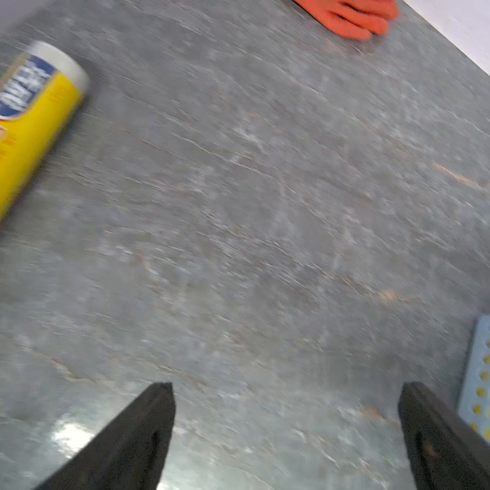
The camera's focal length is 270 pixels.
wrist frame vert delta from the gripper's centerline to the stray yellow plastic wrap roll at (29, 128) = 2.6 in up
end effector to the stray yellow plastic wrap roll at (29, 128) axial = 6.0 in
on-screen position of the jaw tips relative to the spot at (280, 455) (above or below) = above
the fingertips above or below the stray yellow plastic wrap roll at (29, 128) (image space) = below
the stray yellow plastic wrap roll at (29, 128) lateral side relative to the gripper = left
